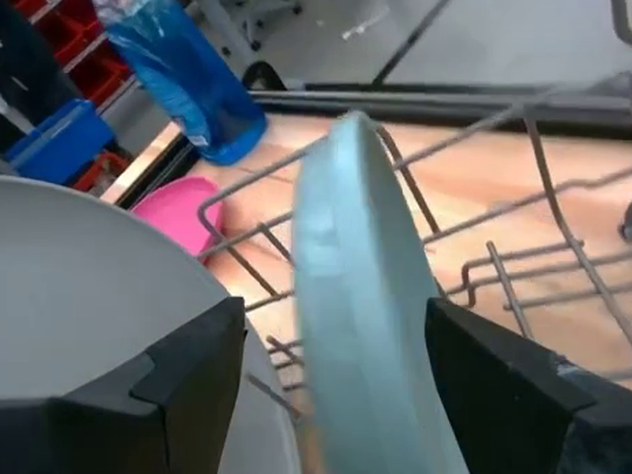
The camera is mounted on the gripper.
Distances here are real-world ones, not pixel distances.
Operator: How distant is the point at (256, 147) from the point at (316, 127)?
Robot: 8.8 centimetres or so.
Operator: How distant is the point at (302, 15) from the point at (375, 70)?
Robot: 114.2 centimetres or so.
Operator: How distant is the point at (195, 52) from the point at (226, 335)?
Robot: 49.1 centimetres or so.
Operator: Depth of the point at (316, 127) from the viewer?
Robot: Close to 52.2 centimetres.
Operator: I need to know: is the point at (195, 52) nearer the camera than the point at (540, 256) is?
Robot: no
